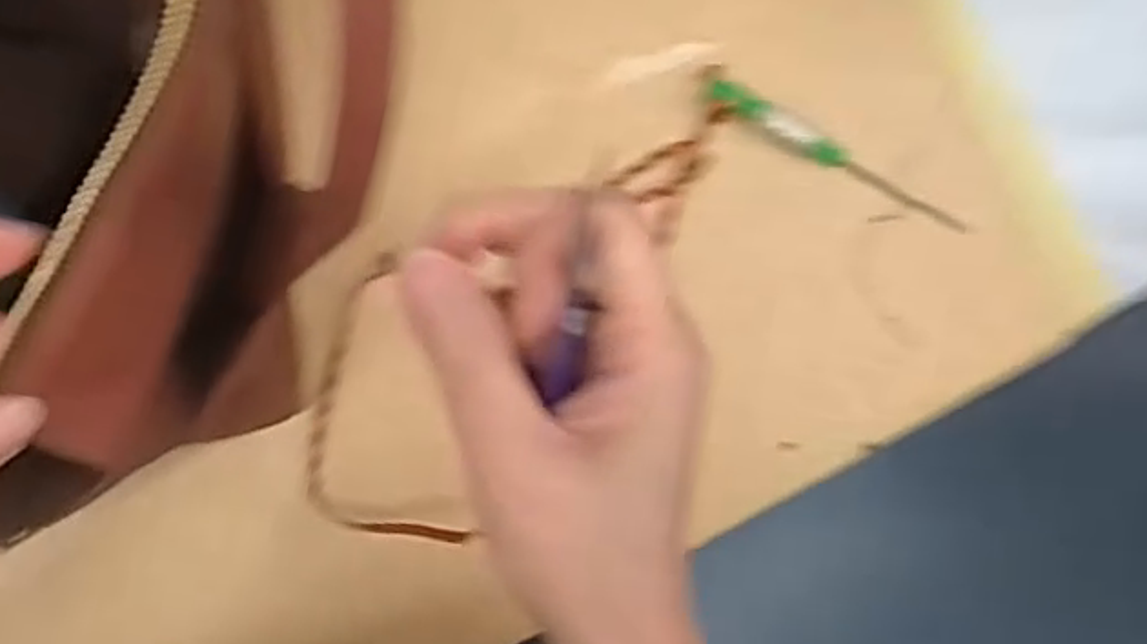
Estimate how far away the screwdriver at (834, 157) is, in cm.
48.2
